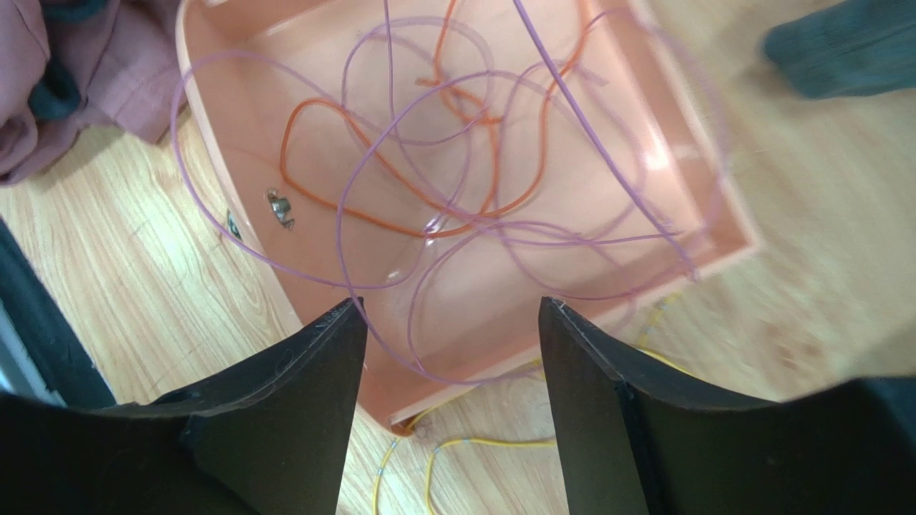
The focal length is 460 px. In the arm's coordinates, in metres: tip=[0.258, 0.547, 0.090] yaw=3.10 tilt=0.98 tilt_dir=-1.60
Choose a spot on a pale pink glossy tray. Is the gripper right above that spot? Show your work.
Pale pink glossy tray: at (475, 324)
Spot straight below the gripper: (453, 306)
Gap right in the picture ≈ 0.010 m
Gap up in the picture ≈ -0.009 m
Picture right, in the arm's axes = (cos(yaw), sin(yaw)) = (cos(3.10), sin(3.10)) = (-0.999, 0.042)
Picture up, in the arm's axes = (-sin(yaw), cos(yaw)) = (-0.042, -0.999)
Move = gap right · picture right + gap up · picture up = 0.010 · (-0.999, 0.042) + (-0.009) · (-0.042, -0.999) = (-0.010, 0.009) m
Target = tip + move = (0.258, 0.547) + (-0.010, 0.009) = (0.248, 0.556) m
Length of the move = √((-0.010)² + 0.009²) = 0.013 m
Lined up (within 0.02 m)? 0.013 < 0.02, so yes
